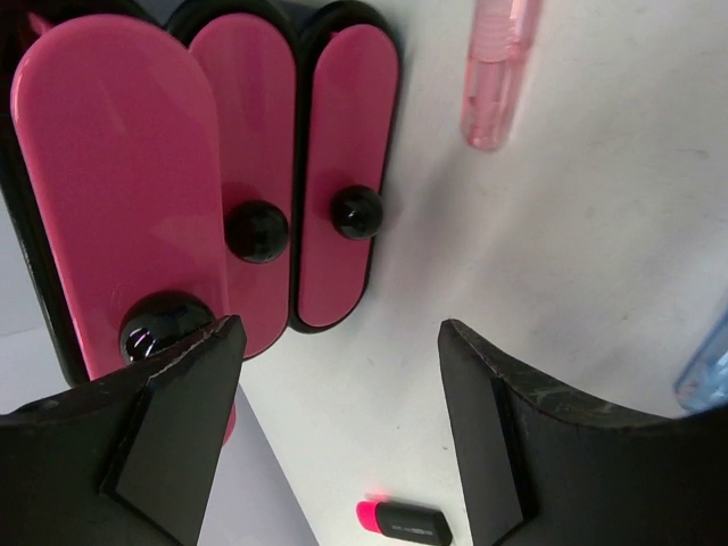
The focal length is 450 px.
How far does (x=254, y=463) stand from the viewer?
0.60 m

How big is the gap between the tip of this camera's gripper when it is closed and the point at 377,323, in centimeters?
17.0

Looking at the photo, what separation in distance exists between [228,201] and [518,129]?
0.439ft

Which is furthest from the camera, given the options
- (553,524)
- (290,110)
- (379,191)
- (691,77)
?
(379,191)

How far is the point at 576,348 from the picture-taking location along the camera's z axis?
0.643ft

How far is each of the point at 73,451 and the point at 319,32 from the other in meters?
0.19

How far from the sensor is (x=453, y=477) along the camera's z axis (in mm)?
291

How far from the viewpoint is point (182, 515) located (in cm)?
10.1

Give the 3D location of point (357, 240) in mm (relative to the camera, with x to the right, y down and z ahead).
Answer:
(1, -21, 254)

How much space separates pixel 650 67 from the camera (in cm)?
14.8

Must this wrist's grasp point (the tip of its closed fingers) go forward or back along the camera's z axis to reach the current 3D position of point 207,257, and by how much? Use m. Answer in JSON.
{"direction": "forward", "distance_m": 0.020}

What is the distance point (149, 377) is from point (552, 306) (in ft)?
0.56

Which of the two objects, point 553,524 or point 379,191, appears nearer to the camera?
point 553,524

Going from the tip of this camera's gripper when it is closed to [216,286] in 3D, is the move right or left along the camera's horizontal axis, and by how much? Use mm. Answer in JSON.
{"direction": "left", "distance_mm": 50}

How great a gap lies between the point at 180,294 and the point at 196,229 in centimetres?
2.5

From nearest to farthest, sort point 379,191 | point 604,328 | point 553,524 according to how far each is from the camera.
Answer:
point 553,524, point 604,328, point 379,191

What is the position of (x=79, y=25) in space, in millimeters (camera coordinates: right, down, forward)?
(-73, -67, 117)

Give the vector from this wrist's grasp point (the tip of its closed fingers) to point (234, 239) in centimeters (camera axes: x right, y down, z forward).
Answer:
(-5.1, -3.5, 6.0)

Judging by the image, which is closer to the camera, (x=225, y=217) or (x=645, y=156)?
(x=645, y=156)

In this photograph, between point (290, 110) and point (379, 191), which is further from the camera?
point (379, 191)

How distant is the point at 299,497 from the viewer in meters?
0.55

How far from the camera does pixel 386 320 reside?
1.011 ft

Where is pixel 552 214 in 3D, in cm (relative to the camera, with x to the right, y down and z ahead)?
(8.4, -2.7, 18.9)

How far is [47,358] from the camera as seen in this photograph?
0.60 metres

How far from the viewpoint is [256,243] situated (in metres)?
0.21

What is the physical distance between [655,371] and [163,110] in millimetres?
199

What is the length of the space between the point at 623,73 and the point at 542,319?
10.5 centimetres
